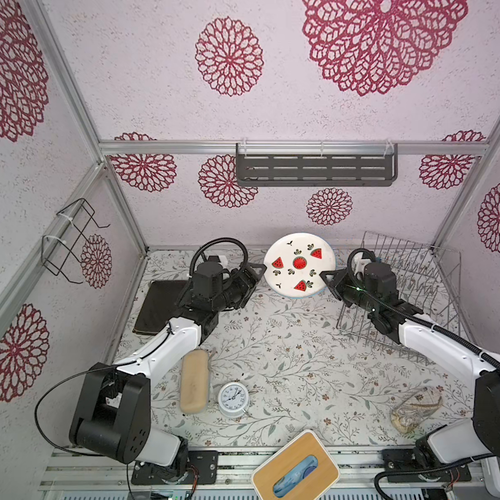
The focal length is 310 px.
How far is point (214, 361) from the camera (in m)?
0.936
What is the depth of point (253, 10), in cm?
70.6
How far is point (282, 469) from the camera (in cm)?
70.6
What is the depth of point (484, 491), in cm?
72.9
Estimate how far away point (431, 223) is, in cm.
119.8
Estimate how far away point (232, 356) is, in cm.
95.1
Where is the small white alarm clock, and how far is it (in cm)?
(233, 398), 82.9 cm
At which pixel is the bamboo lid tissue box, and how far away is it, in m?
(299, 467), 0.725 m
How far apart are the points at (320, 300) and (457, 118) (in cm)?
68.1
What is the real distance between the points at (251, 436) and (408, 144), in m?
0.952
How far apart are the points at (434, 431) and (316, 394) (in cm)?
31.2
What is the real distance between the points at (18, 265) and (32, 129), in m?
0.313
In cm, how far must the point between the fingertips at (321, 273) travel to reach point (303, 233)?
12.8
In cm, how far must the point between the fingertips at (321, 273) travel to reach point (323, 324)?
23.9
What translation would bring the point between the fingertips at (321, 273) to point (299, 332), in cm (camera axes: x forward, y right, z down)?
15.1, -5.1, 18.8
